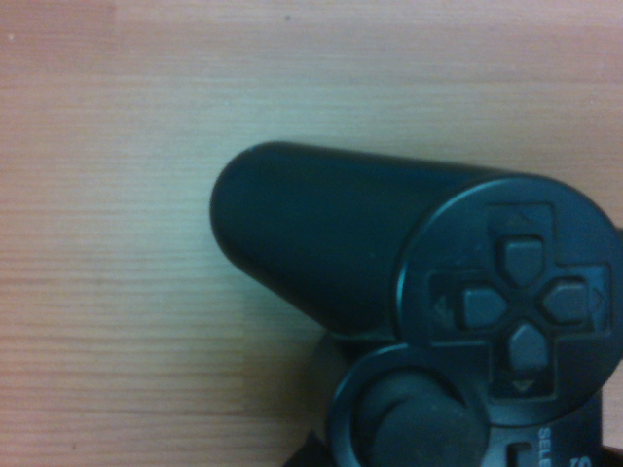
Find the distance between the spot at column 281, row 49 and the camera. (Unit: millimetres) The camera sees the spot at column 281, row 49 at a depth of 139 mm.
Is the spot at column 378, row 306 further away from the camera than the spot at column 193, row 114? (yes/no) no
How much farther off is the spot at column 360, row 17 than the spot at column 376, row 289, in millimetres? The depth offset of the spot at column 360, row 17 relative to the spot at column 376, row 289 is 41 mm.
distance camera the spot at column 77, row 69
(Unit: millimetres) The spot at column 77, row 69 lies at roughly 141 mm from the camera.
